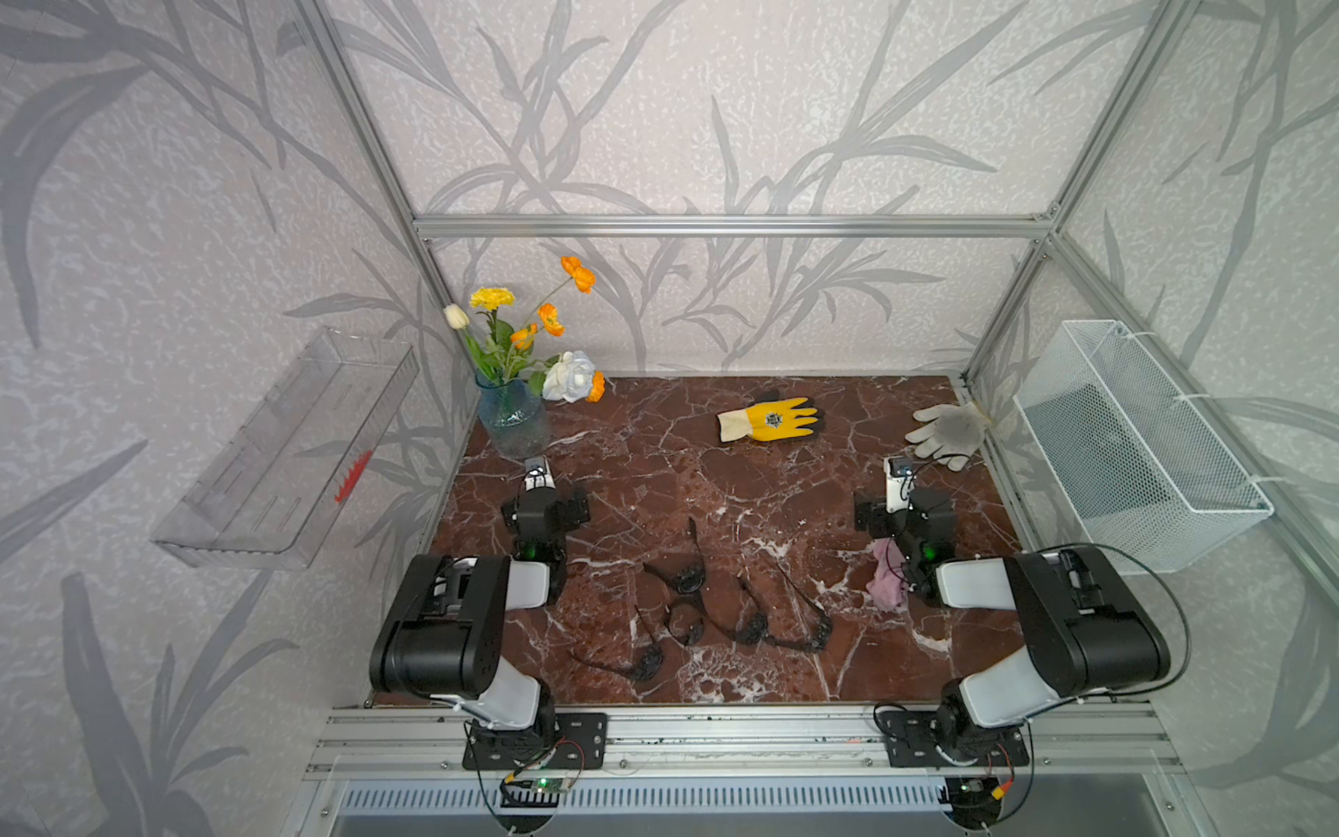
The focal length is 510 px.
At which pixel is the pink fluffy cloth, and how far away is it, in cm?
(888, 586), 84.8 cm
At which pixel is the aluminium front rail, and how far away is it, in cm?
(832, 742), 76.1 cm
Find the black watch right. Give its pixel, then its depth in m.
(819, 642), 0.803 m
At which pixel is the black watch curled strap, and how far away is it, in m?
(687, 620), 0.868 m
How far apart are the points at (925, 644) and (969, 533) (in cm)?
24.5
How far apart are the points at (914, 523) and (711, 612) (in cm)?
36.5
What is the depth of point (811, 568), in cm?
92.7
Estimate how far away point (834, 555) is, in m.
0.944
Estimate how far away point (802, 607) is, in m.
0.880
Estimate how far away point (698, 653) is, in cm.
83.5
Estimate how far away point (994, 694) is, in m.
0.601
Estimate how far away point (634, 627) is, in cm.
85.9
